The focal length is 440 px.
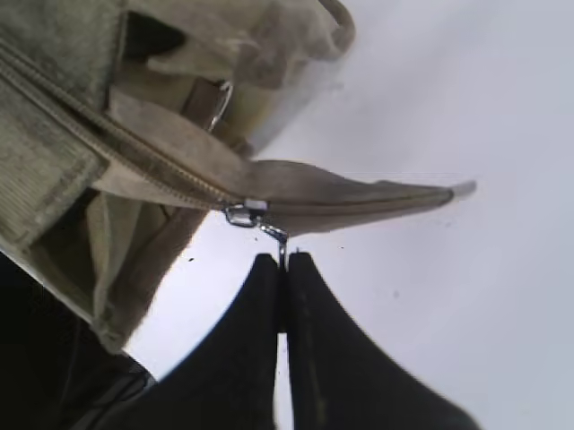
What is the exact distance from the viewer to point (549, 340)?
29.7cm

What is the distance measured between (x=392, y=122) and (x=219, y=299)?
0.549 ft

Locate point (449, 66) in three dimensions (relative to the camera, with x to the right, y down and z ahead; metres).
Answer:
(0.100, -0.082, 0.276)

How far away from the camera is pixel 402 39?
275 millimetres

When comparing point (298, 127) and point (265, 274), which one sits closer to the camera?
point (265, 274)

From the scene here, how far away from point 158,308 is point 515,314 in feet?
0.80

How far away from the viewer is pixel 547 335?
297 millimetres

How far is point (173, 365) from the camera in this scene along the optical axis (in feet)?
1.03

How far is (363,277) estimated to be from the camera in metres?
0.30

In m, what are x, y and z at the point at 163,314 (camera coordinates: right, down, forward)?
(-0.088, 0.082, 0.310)

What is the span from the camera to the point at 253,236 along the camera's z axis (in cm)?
29.9

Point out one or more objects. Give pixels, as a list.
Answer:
- zipper (134, 147)

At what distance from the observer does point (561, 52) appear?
27.2 cm

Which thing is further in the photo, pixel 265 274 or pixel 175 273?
pixel 175 273

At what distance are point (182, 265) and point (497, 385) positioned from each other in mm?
231

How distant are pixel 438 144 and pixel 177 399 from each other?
0.840 feet

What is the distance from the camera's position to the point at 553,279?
0.956 feet

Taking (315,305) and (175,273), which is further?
(175,273)
